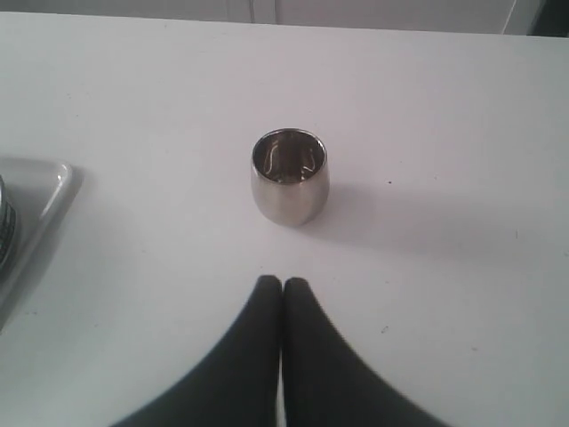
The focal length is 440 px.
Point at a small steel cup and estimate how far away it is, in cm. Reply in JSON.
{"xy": [289, 165], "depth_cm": 44.3}
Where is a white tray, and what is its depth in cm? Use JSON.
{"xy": [38, 189], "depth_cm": 49.0}
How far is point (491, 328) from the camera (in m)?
0.366
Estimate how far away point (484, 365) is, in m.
0.349
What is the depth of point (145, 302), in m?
0.401
